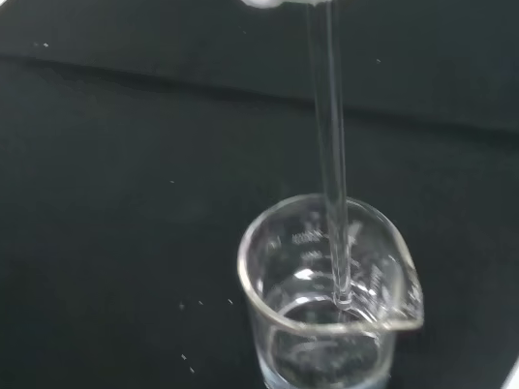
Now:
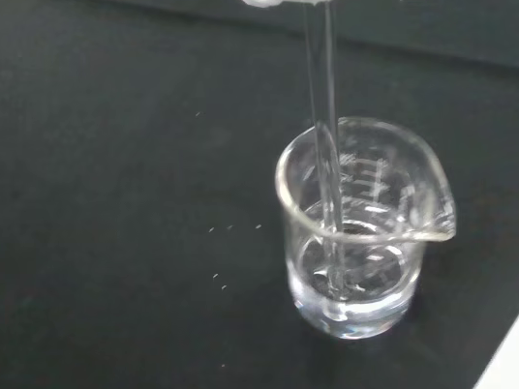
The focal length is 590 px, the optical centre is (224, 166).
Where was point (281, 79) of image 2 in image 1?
[255, 146]
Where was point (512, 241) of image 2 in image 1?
[493, 317]
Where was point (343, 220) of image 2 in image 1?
[315, 296]
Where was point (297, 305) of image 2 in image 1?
out of view
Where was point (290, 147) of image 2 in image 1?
[254, 225]
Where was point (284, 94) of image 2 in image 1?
[258, 161]
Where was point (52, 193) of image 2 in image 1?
[17, 267]
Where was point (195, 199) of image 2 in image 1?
[164, 273]
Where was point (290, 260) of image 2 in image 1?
[257, 343]
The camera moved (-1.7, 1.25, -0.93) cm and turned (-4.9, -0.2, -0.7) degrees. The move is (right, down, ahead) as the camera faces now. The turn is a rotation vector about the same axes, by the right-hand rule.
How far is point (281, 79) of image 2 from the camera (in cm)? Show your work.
Match in image 1: (255, 146)
Lens distortion: small
Corrected for the turn = (255, 146) rotated by (4.9, 0.2, 0.7) degrees = (258, 96)
Shift in x = 258 - 281 = -23 px
Pixels from centre = 258 - 224 = 34 px
Depth = (focal length * move right - pixels from centre * move ahead) / shift = (590 * (-1.7) - 34 * (-0.93)) / (-23) = (-1003 - (-31.62)) / (-23) = -971.38 / (-23) = 42.2 cm
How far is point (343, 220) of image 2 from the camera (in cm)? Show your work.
Match in image 1: (315, 296)
Lens distortion: small
Corrected for the turn = (315, 296) rotated by (4.9, 0.2, 0.7) degrees = (314, 245)
Shift in x = 314 - 343 = -29 px
Pixels from centre = 314 - 224 = 90 px
Depth = (focal length * move right - pixels from centre * move ahead) / shift = (590 * (-1.7) - 90 * (-0.93)) / (-29) = (-1003 - (-83.7)) / (-29) = -919.3 / (-29) = 31.7 cm
